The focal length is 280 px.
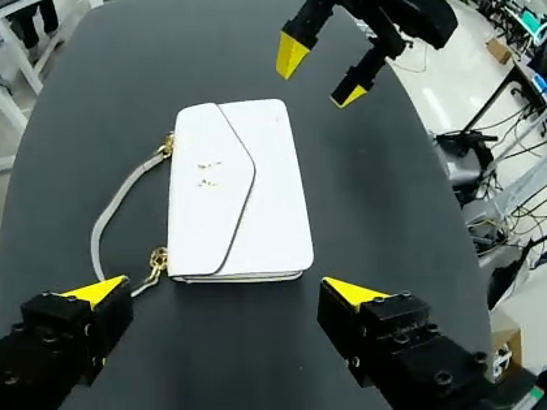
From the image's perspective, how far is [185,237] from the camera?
24.3 centimetres

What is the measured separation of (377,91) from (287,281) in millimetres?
362

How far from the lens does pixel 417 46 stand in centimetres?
209.4

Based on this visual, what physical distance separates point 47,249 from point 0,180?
1432 millimetres

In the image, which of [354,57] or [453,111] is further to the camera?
[453,111]

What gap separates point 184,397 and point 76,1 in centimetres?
342.7

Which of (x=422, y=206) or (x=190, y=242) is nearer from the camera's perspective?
(x=190, y=242)

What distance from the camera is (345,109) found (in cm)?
40.9

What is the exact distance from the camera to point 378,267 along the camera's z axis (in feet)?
1.031

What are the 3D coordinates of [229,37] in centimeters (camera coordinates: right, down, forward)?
(-7.3, -32.2, 45.6)

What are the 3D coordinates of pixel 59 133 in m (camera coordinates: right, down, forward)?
(-0.330, -0.110, 0.324)

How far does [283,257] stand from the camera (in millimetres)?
241

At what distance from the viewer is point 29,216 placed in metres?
0.267

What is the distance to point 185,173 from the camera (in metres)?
0.267

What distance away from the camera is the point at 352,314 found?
90 mm

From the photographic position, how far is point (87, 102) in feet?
1.162

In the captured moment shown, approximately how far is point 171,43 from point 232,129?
0.991ft

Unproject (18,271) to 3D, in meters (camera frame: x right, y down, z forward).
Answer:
(-0.323, 0.097, 0.236)

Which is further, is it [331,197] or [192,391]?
[331,197]

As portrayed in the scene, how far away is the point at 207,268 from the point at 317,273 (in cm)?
12.9

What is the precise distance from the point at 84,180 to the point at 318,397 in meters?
0.394

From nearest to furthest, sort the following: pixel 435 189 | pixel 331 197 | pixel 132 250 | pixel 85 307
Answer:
pixel 85 307, pixel 132 250, pixel 331 197, pixel 435 189

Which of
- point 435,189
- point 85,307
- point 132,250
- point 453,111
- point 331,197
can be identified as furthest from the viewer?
point 453,111
